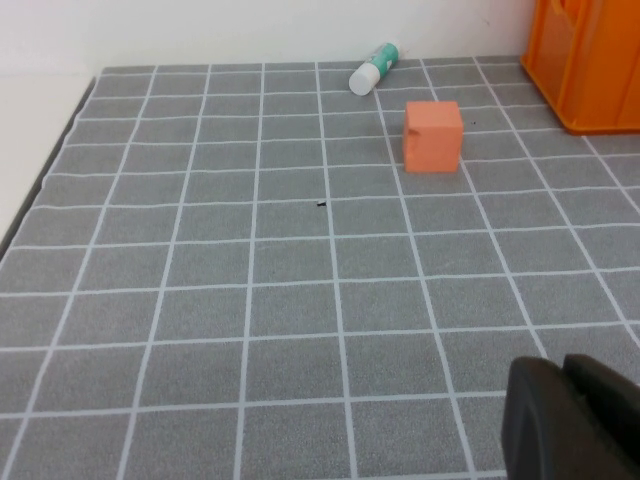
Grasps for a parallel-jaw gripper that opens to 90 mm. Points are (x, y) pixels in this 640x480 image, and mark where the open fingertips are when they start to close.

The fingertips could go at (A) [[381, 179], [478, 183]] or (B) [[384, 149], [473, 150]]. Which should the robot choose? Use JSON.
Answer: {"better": "B", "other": "misses"}

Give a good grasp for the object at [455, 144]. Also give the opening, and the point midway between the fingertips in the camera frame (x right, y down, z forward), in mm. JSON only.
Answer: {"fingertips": [[387, 147], [470, 150]], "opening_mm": 60, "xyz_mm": [82, -72, 442]}

